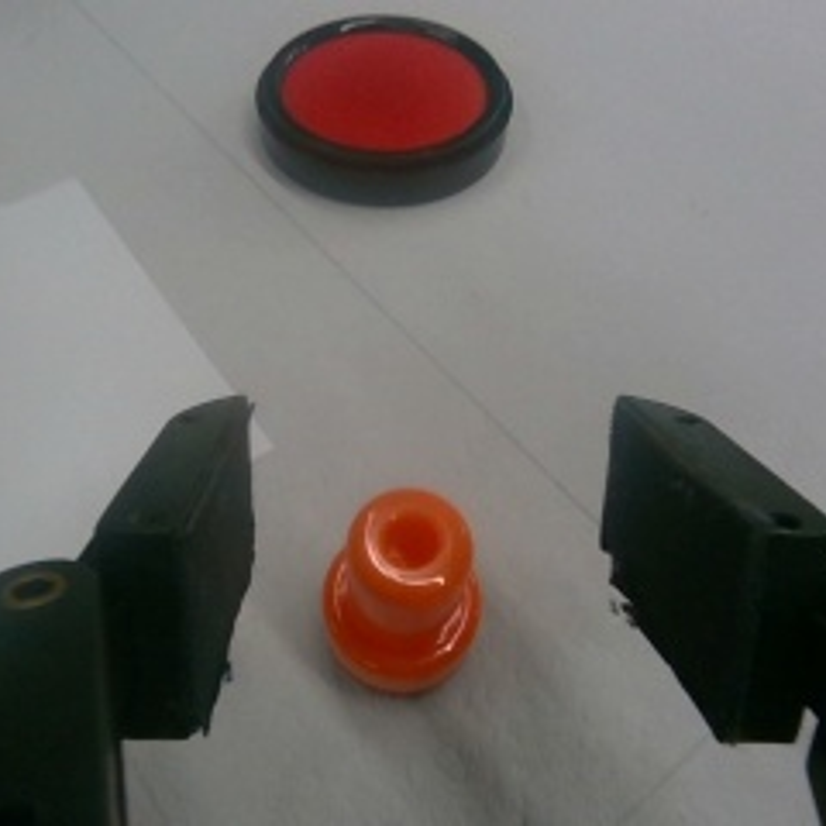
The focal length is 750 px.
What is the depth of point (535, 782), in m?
0.121
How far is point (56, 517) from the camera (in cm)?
14.6
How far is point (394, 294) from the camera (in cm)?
17.8
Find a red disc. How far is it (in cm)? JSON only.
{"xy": [383, 87], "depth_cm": 20.3}
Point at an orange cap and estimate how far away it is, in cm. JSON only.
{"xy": [404, 593], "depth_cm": 10.1}
